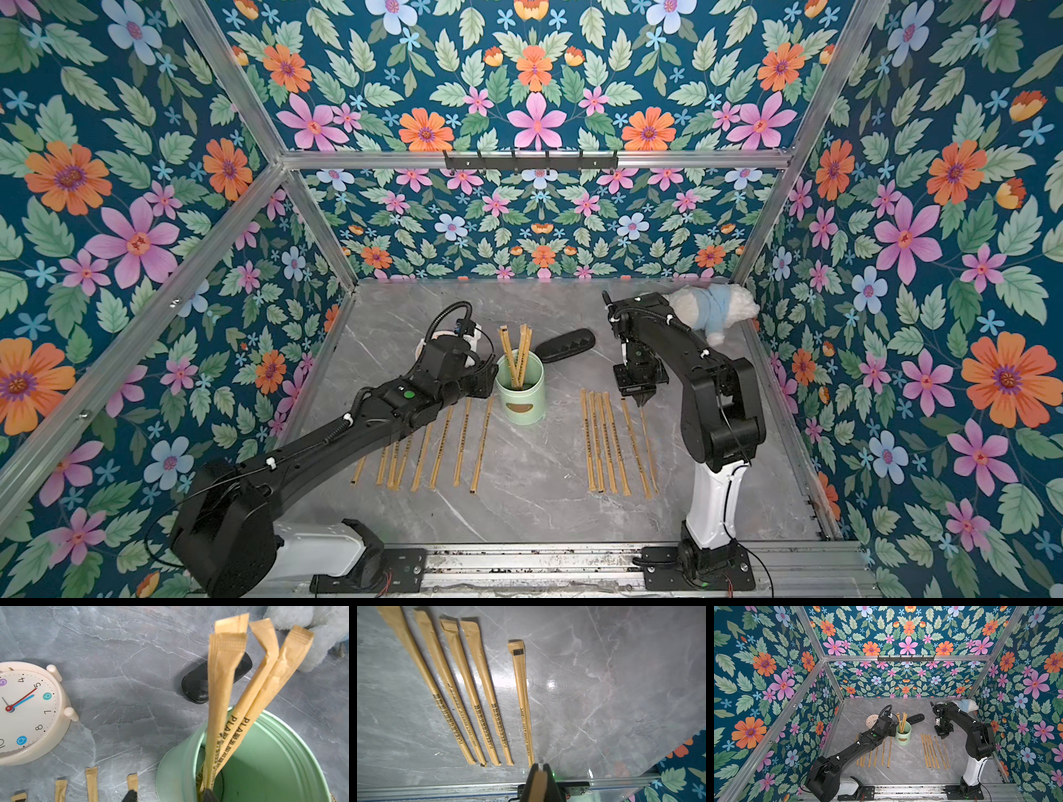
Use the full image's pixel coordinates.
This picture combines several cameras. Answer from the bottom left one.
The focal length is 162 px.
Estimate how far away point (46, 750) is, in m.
0.209
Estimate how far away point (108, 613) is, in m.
0.330
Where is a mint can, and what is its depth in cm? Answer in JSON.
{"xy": [274, 773], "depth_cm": 14.9}
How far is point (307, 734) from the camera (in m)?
0.326
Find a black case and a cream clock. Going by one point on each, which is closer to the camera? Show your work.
Black case: pixel (198, 685), depth: about 27.2 cm
Cream clock: pixel (5, 712), depth: about 20.0 cm
Compare the depths: 20.0 < 27.2
Closer: cream clock
